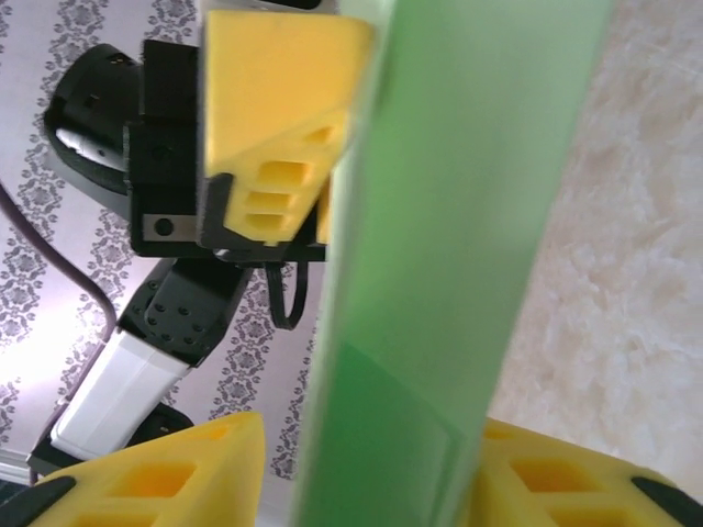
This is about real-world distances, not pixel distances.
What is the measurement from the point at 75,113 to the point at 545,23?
0.188 m

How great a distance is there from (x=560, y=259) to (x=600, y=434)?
20.2 cm

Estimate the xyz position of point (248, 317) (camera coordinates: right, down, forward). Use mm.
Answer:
(-184, 88, 769)

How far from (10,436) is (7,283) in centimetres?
26.2

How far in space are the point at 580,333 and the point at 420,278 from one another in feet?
1.384

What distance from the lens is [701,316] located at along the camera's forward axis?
29.8cm

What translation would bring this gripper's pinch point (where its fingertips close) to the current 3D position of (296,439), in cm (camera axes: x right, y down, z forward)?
(-10.2, 27.4, 68.4)

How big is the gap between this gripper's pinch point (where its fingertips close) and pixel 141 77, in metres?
0.115

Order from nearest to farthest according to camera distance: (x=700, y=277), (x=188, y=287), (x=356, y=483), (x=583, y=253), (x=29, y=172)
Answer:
(x=356, y=483), (x=188, y=287), (x=700, y=277), (x=583, y=253), (x=29, y=172)

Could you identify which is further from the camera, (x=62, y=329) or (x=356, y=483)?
(x=62, y=329)

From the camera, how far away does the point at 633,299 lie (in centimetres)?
36.5

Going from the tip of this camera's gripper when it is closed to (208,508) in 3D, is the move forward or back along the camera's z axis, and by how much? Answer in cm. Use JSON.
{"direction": "back", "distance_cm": 3.3}

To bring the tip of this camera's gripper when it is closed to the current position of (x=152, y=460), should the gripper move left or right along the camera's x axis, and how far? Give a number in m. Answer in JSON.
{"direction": "left", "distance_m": 0.033}

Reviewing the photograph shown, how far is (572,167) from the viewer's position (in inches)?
20.60

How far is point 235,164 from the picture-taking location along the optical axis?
7.2 centimetres

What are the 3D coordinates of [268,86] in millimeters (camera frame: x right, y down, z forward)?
(-13, -29, 67)

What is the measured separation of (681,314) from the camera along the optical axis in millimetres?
314

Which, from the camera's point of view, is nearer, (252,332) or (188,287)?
(188,287)

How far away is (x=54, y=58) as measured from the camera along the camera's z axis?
69.3 centimetres

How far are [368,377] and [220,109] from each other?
4.8cm

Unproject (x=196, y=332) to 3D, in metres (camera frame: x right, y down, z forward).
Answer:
(-0.088, 0.036, 0.242)

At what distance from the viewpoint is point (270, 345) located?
0.769 metres

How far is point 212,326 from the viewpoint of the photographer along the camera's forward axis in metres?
0.239

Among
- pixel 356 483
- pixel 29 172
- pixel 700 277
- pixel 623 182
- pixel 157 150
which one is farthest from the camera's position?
pixel 29 172

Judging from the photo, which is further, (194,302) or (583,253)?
(583,253)

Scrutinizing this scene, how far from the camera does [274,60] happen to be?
67 mm

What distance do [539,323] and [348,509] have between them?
479 millimetres
